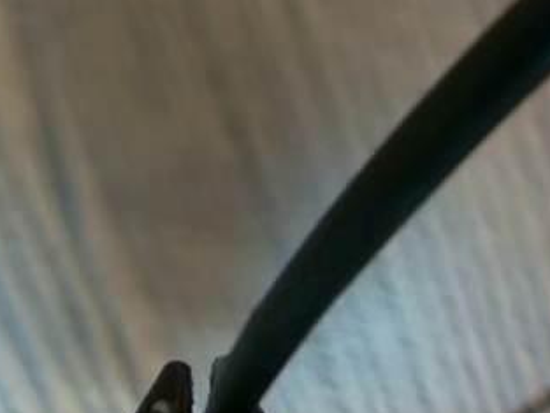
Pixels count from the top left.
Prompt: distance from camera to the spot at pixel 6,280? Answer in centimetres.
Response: Close to 11.8 centimetres.

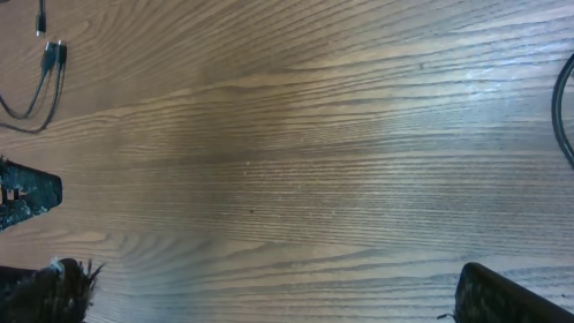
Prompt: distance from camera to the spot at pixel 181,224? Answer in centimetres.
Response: Close to 42.5 centimetres.

